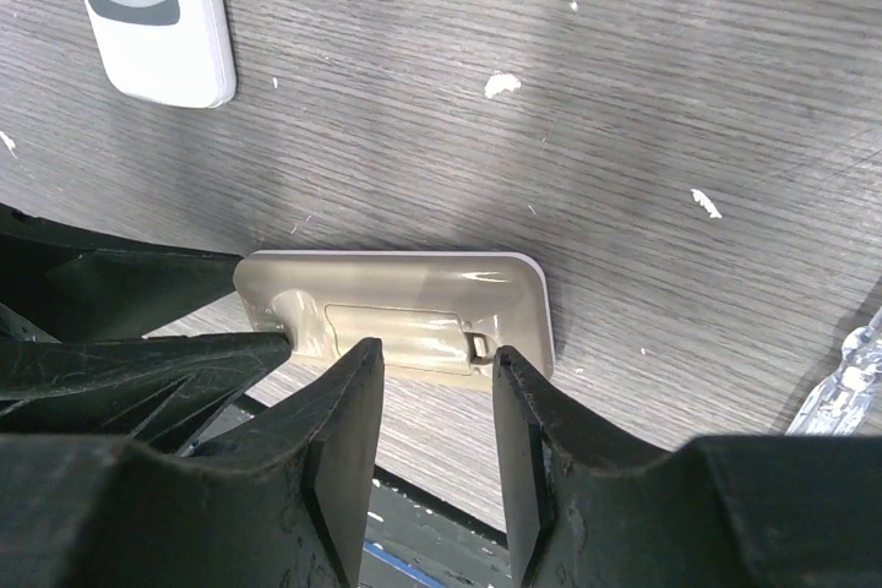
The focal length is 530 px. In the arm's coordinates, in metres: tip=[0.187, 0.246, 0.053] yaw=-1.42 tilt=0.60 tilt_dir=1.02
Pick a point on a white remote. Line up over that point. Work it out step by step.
White remote: pixel (163, 37)
Spot straight below the gripper: (471, 317)
Error right in the image ≈ -0.115 m
Error up in the image ≈ 0.077 m
Image right, in the arm's axes = (cos(yaw), sin(yaw)) = (cos(-1.42), sin(-1.42)) = (0.150, -0.989)
Image up, in the arm's axes = (-sin(yaw), cos(yaw)) = (0.989, 0.150)
Move = error right × image right + error up × image up = -0.115 × (0.150, -0.989) + 0.077 × (0.989, 0.150) = (0.059, 0.125) m
Target = tip + move = (0.187, 0.246) + (0.059, 0.125) = (0.246, 0.371) m
Length of the move = √(0.059² + 0.125²) = 0.138 m
Lined up already (within 0.02 m)? 0.138 ≥ 0.02, so no
